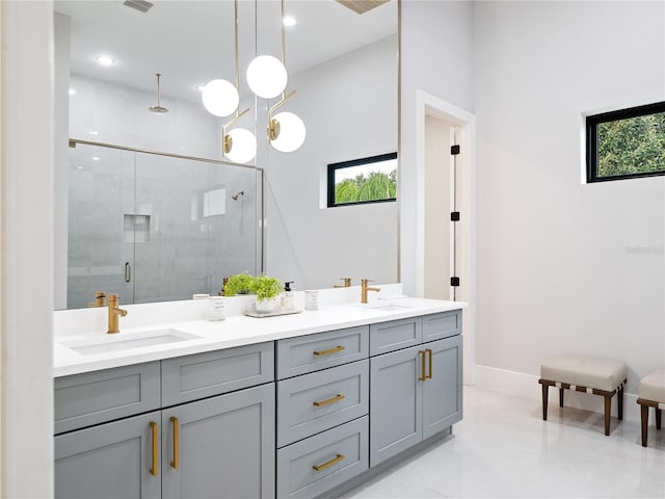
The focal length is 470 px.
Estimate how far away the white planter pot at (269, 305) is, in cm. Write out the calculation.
Opposite edges: (255, 306), (280, 303)
Real span ~ 12.3 cm
Span in the image = sqrt((280 - 255)**2 + (306 - 303)**2) = 25 px
Depth = focal length * real span / span in the image = 470 * 12.3 / 25 = 231.2 cm
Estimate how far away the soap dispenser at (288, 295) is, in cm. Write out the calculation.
Opposite edges: (287, 281), (287, 310)
Real span ~ 15.1 cm
Span in the image = 310 - 281 = 29 px
Depth = focal length * real span / span in the image = 470 * 15.1 / 29 = 244.7 cm
